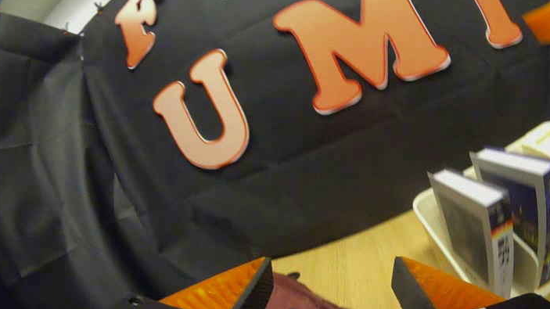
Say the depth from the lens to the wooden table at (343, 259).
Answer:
Approx. 36.9 centimeters
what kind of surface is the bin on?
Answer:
light wooden tabletop
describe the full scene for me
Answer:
A light wooden surface sits in front of a black sheet with large orange letters on it, including a U and an M. On the right, a white bin holds upright items that look like books or boxes. Two orange and black gripper fingers poke in at the bottom, with something dark red by the left one.
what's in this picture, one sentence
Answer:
A tilted view from a gripper of a wooden surface with a white bin of book-like items, backed by a black sheet with orange letters.
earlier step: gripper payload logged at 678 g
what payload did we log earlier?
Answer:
678 g
